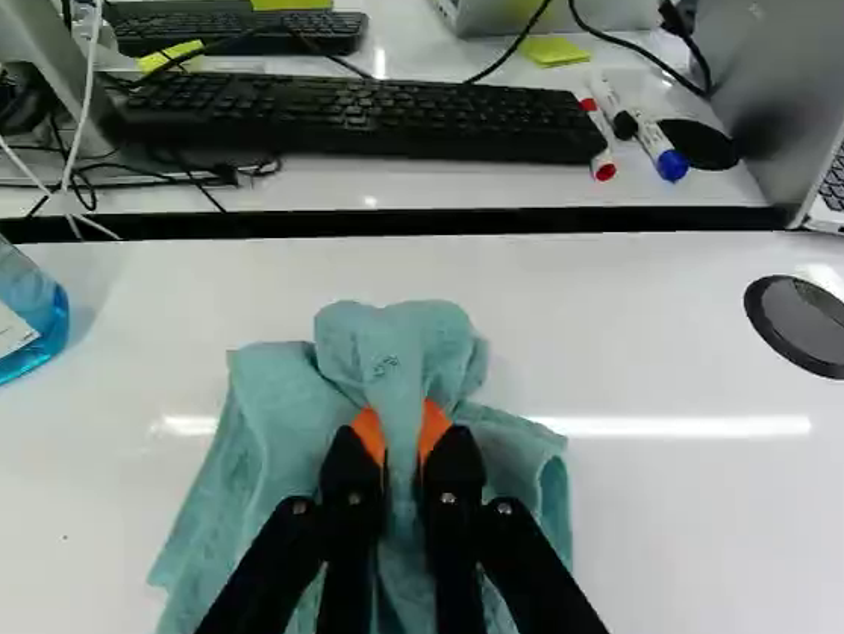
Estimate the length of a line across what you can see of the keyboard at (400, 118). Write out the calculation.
Real size ≈ 42.3 cm
Edge pixels: (121, 107), (595, 127)
Size in the image = √((595 − 121)² + (127 − 107)²) = 474 px
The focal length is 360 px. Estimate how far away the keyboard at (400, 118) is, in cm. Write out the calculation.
Distance = focal length × real size / size in the image = 360 × 42.3 / 474 = 32.1 cm
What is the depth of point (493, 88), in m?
0.361
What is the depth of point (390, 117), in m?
0.318
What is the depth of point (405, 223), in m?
0.301
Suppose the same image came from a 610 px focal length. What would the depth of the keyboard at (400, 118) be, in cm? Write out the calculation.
Distance = focal length × real size / size in the image = 610 × 42.3 / 474 = 54.4 cm
